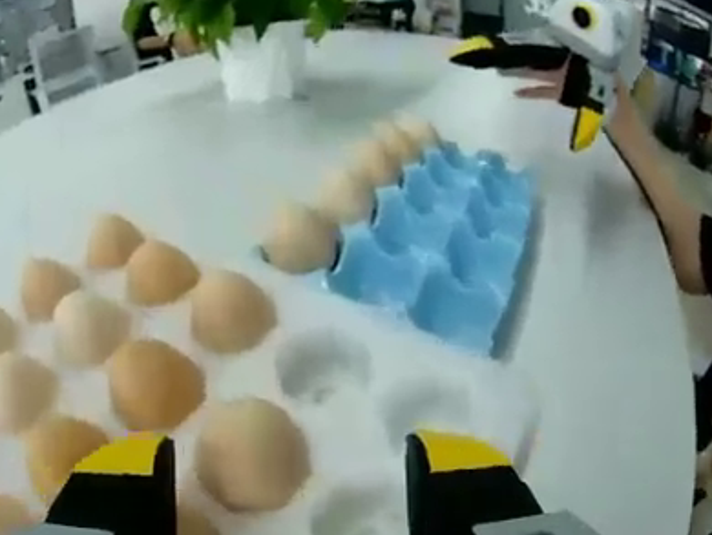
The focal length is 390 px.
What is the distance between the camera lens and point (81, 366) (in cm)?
14.3

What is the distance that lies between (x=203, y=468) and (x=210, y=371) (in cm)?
4.8

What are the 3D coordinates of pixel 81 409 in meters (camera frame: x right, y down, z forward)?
(-0.114, 0.063, 0.127)

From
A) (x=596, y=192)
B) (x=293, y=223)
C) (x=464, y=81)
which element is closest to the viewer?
(x=293, y=223)

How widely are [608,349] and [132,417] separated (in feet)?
0.886

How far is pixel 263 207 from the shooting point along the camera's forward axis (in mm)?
316

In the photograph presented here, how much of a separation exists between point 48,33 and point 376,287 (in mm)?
3093

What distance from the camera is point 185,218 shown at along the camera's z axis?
0.985 ft

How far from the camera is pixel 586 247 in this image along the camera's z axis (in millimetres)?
297

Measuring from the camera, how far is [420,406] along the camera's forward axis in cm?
14.9

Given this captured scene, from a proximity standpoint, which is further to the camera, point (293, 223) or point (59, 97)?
point (59, 97)

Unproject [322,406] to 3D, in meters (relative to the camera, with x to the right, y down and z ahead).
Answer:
(-0.012, 0.055, 0.146)

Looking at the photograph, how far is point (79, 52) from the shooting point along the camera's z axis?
1819mm

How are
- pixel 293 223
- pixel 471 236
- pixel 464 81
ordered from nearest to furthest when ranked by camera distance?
1. pixel 293 223
2. pixel 471 236
3. pixel 464 81

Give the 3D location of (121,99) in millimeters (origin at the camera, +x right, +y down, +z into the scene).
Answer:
(-472, -353, 640)

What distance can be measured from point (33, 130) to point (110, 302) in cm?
70.4

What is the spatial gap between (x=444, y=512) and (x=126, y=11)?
2.349 feet

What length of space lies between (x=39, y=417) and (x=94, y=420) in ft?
0.093

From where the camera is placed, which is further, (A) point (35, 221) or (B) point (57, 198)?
(B) point (57, 198)

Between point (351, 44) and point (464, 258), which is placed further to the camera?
point (351, 44)

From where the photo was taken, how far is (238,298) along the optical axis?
0.168 metres

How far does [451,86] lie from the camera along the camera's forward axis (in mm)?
676

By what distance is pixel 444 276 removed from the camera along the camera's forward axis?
0.209 metres
